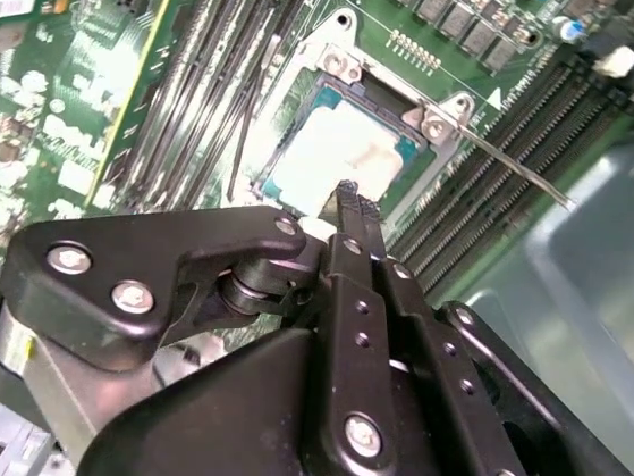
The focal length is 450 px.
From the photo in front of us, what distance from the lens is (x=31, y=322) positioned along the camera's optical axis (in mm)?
67

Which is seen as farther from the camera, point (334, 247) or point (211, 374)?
point (334, 247)

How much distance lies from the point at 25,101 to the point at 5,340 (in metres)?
0.149

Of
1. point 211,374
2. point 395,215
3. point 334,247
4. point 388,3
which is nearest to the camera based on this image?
point 211,374

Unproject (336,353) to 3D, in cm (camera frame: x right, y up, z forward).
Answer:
(0.3, -1.9, 7.4)

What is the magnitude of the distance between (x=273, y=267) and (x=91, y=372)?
0.159 ft

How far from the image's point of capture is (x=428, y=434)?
0.077m

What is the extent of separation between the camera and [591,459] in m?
0.086

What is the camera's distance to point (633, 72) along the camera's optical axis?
0.511 feet

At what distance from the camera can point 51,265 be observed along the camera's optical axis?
0.067m

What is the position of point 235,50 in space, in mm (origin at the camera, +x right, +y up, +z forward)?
(-31, 70, 169)

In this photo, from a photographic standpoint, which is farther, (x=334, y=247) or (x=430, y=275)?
(x=430, y=275)

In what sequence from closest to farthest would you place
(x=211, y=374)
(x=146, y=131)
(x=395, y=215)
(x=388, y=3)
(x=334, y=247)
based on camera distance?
(x=211, y=374) → (x=334, y=247) → (x=388, y=3) → (x=146, y=131) → (x=395, y=215)

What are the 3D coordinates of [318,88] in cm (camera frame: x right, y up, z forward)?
(0.0, 5.7, 17.4)

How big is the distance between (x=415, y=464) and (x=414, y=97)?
0.456ft

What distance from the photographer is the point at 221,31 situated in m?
0.165

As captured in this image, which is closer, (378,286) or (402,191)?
(378,286)

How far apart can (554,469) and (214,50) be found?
16.5 centimetres

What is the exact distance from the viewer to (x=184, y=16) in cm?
15.6

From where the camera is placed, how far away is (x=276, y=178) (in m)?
0.190

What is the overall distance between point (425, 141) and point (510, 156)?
0.121 ft

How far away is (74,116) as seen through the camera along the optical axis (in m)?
0.185

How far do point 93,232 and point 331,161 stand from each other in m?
0.120
